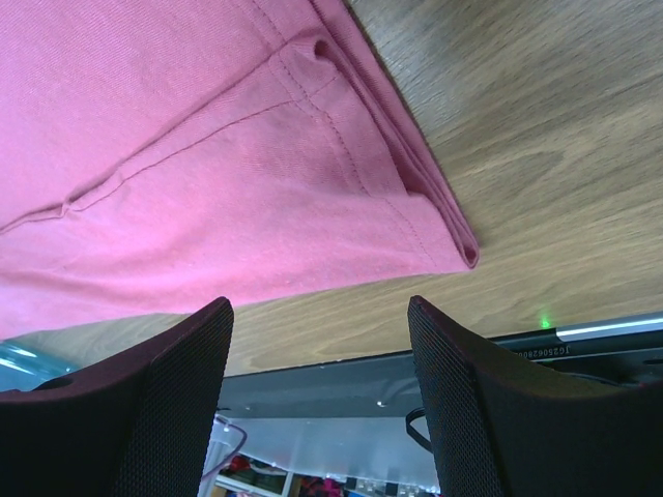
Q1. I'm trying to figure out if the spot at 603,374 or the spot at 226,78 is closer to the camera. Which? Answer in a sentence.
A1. Between the spot at 226,78 and the spot at 603,374, the nearer to the camera turns out to be the spot at 226,78.

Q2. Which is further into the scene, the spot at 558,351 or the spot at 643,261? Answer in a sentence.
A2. Checking the spot at 558,351 against the spot at 643,261, the farther from the camera turns out to be the spot at 558,351.

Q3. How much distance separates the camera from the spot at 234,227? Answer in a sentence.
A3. The z-distance from the camera to the spot at 234,227 is 219 millimetres.

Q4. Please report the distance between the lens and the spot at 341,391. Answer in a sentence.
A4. From where the picture was taken, the spot at 341,391 is about 417 millimetres away.

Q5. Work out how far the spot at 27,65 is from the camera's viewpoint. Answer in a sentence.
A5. The spot at 27,65 sits 162 millimetres from the camera.

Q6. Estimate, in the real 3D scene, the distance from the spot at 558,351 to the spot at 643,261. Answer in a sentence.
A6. The distance separating the spot at 558,351 and the spot at 643,261 is roughly 90 millimetres.

